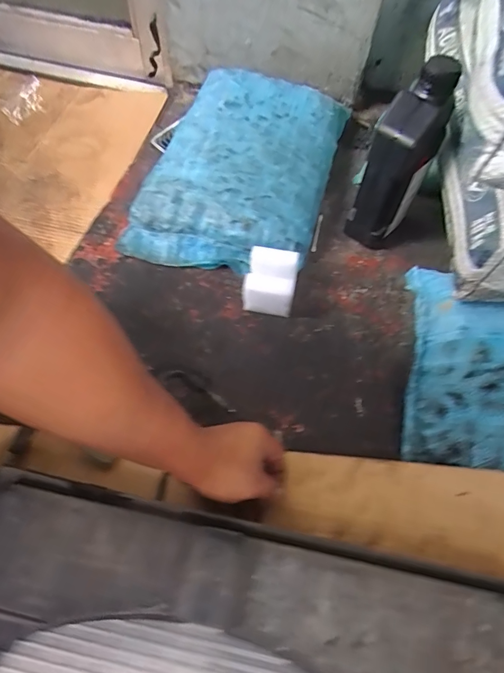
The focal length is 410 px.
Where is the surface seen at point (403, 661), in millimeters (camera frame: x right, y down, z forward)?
(122, 262, 333)

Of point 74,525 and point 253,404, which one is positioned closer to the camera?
point 74,525

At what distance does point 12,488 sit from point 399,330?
1.600 feet

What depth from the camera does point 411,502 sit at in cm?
44.4

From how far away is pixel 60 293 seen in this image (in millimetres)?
262

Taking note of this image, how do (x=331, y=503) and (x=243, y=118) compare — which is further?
(x=243, y=118)

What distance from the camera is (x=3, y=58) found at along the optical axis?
36.22 inches

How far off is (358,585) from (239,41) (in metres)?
0.823

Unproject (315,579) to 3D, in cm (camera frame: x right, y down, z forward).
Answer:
(5.5, 21.2, 36.1)

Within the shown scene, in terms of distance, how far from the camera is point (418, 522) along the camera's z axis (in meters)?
0.437

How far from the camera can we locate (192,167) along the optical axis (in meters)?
0.627

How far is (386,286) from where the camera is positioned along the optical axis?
606mm

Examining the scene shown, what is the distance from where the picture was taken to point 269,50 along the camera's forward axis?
0.726 m

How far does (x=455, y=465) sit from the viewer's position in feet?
1.480

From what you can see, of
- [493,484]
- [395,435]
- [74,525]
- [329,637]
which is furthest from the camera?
[395,435]

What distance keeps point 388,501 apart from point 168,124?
706 millimetres

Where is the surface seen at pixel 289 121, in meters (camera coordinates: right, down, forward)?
(0.061, -0.346, 0.664)

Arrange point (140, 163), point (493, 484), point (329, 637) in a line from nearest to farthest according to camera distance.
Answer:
point (329, 637) → point (493, 484) → point (140, 163)

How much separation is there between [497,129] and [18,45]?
102.2cm

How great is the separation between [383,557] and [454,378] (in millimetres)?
212

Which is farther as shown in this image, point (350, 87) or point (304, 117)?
point (350, 87)

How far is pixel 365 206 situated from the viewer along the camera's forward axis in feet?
1.942

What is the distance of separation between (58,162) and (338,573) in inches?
32.74
